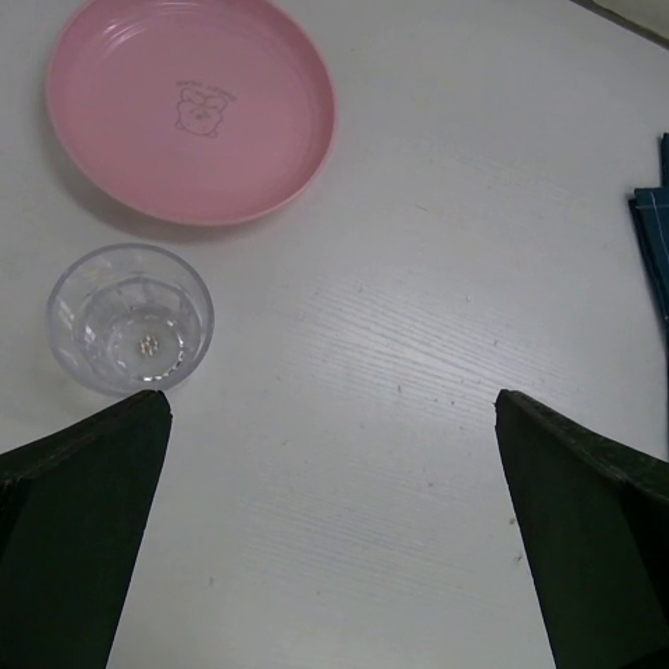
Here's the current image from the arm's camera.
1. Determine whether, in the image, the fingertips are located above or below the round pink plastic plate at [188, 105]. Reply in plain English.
The fingertips appear below the round pink plastic plate at [188, 105] in the image.
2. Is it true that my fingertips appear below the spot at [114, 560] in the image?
No.
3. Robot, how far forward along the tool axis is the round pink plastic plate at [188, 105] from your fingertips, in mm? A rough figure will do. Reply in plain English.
In the gripper's forward direction, the gap from the tips to the round pink plastic plate at [188, 105] measures 312 mm.
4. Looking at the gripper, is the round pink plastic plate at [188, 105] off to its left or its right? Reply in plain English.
Relative to the end effector, the round pink plastic plate at [188, 105] falls on the left.
